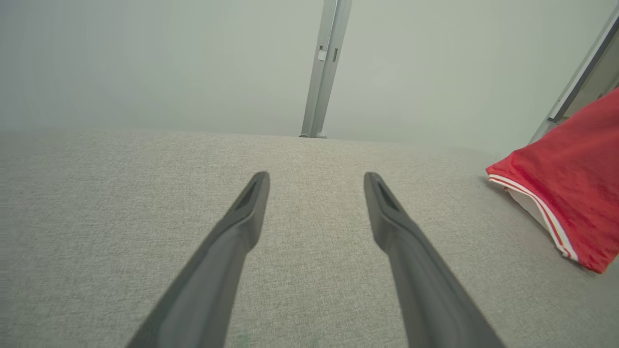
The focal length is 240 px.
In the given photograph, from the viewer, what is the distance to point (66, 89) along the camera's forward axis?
521 millimetres

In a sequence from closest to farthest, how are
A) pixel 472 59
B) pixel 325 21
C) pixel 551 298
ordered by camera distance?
pixel 551 298, pixel 325 21, pixel 472 59

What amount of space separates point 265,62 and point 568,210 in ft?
2.149

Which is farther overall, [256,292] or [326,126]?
[326,126]

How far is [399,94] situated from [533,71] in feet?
1.766

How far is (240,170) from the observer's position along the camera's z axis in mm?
300

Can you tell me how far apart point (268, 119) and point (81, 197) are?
1.754ft

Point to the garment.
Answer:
(575, 193)

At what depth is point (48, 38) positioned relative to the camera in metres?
0.456

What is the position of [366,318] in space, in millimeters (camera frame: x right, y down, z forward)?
(45, 118, 181)

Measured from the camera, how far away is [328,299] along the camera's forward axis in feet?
0.614

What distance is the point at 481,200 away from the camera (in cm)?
35.7

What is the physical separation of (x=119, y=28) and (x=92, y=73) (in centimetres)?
12.5

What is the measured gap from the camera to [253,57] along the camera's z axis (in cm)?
60.9

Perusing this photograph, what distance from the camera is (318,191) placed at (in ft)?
0.964

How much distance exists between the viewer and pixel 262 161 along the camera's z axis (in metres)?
0.329

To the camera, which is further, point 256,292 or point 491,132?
point 491,132

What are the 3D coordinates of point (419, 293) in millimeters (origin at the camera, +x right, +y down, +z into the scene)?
(30, 34, 63)
